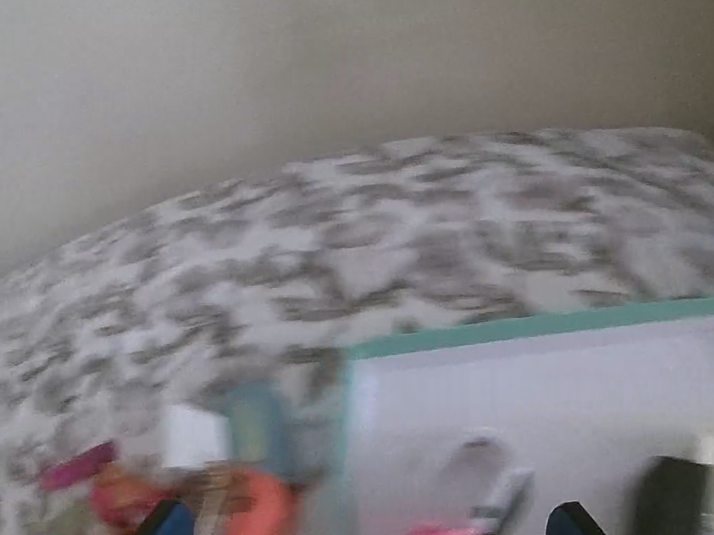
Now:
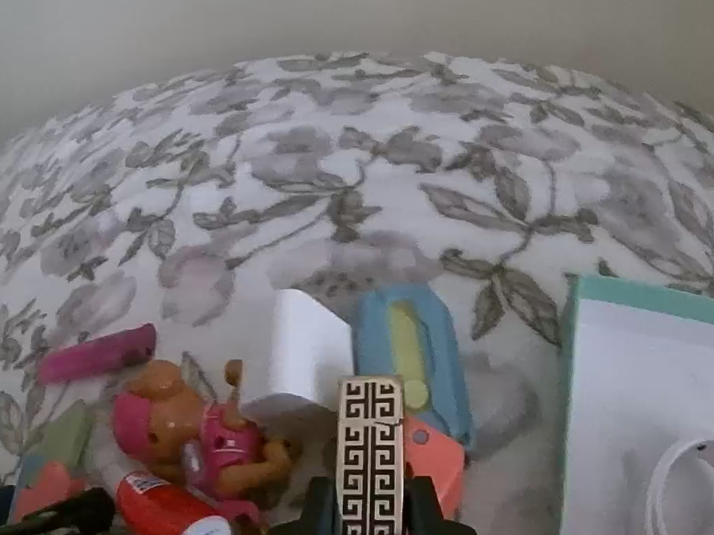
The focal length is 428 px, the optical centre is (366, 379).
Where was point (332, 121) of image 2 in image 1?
[215, 256]
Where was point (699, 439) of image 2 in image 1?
[467, 439]
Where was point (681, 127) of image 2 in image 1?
[508, 157]
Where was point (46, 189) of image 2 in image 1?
[23, 341]
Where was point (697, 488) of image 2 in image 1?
[482, 473]
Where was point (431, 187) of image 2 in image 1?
[277, 299]
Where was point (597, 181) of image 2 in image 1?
[407, 249]
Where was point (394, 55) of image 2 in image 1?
[261, 175]
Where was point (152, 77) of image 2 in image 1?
[88, 226]
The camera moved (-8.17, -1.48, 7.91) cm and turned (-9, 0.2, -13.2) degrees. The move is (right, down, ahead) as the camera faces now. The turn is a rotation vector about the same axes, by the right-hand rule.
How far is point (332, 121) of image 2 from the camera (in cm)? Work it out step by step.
In image 1: (215, 256)
Lens distortion: too large to triangulate
Depth by eye ≈ 26.6 cm
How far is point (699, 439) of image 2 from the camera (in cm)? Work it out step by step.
In image 1: (467, 439)
Lens distortion: too large to triangulate
Depth by eye ≈ 12.2 cm
